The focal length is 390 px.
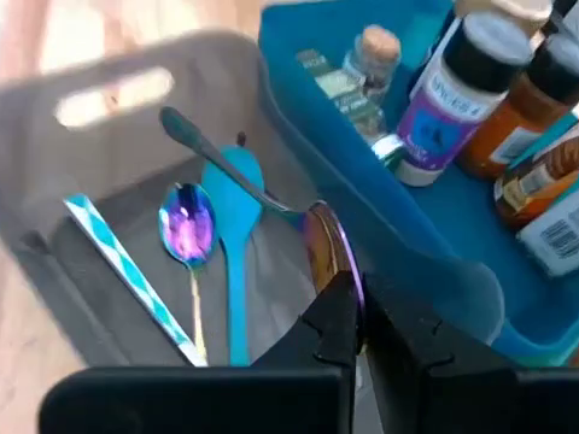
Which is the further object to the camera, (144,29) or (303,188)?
(144,29)

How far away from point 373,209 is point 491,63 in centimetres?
10.0

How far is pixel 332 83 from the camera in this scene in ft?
0.84

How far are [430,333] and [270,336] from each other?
15.1 centimetres

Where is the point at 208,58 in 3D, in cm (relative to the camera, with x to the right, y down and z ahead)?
(-3.9, -7.7, 19.3)

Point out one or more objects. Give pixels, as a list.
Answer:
- iridescent spoon [332,256]

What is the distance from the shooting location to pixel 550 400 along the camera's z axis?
0.109 ft

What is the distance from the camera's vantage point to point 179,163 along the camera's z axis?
22.7cm

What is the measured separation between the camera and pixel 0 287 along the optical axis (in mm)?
194

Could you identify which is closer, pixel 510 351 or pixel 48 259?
pixel 510 351

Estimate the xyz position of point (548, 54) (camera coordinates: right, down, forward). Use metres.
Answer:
(0.161, -0.101, 0.230)

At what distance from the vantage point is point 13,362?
0.18 metres

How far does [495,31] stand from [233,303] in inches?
8.16

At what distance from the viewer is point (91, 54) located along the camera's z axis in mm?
283

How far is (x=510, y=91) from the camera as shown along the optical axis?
252mm

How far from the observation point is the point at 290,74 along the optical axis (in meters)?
0.23

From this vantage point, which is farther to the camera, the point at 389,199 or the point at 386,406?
the point at 389,199
